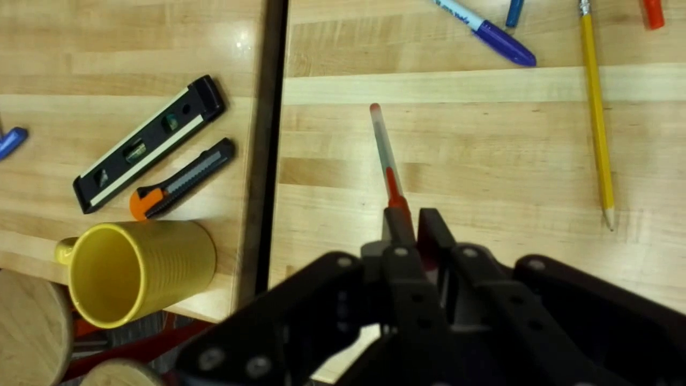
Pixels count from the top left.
Question: Is the surface at (507,199) less than 20 centimeters away from where the picture was taken? Yes or no?
Answer: no

Question: Is the camera more than 50 centimeters away from the surface at (399,34)? Yes or no?
Answer: no

Question: When you look at this picture and think about how far things are from the camera, which would you say is nearer, the surface at (324,368) or the surface at (131,119)?
Answer: surface at (324,368)

Question: How far do you reckon the surface at (507,199) is from the surface at (560,30) (centimeters)? Just the number.
Answer: 13.8

Question: Distance of the surface at (248,80) from camera < 20 centimeters? Yes or no?
Answer: no

